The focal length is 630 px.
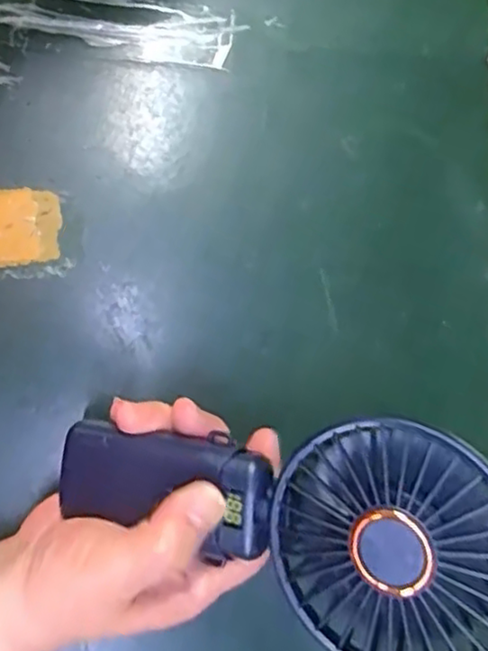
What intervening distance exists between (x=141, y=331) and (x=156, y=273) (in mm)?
35

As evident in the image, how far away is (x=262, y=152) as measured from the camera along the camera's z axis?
0.380 metres

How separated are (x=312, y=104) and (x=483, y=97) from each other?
10.7 centimetres

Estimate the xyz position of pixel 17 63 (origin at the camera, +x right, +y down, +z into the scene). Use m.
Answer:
(-0.142, -0.165, 0.360)

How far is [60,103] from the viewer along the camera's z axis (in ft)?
1.193

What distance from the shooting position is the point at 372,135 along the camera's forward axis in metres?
0.384

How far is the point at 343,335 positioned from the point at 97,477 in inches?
6.23

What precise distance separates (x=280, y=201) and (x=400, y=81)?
0.108 m

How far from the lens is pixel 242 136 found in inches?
14.92

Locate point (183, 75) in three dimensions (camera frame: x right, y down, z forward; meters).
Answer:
(-0.037, -0.159, 0.376)

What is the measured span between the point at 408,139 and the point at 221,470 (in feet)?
0.748

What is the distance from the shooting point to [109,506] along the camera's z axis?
283mm

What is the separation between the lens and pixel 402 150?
0.381 meters

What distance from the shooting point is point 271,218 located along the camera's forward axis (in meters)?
0.379

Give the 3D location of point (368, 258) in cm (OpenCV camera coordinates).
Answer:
(7.0, -4.2, 37.9)

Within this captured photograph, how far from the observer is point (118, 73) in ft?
1.218

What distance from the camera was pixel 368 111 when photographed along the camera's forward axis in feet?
1.266

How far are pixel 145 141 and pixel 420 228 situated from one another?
0.168m
